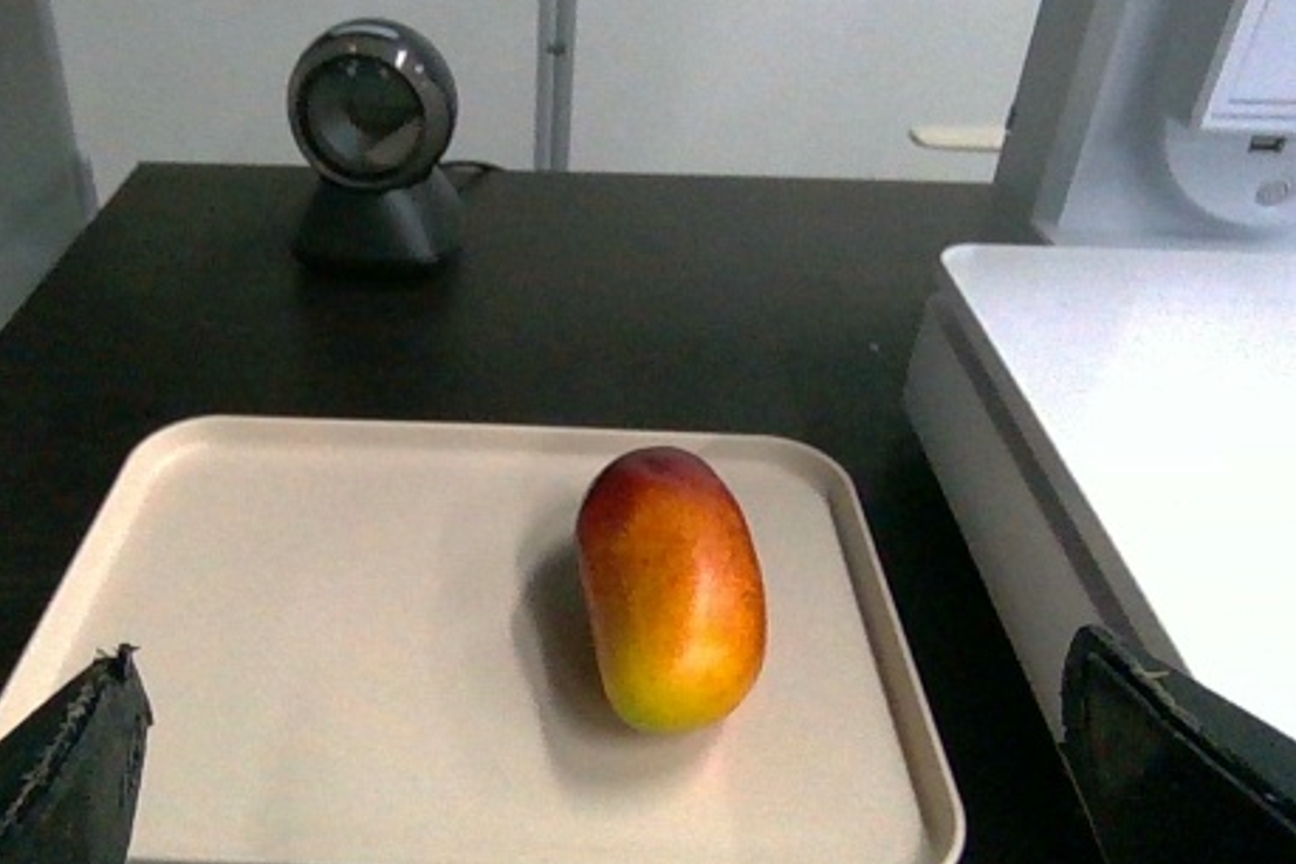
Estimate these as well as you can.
What is the larger object in real life, the beige tray at pixel column 345, row 600 or the mango? Format: JSON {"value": "beige tray"}
Which direction, right or left, gets the beige tray at pixel column 345, row 600 over to the mango? Format: JSON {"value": "right"}
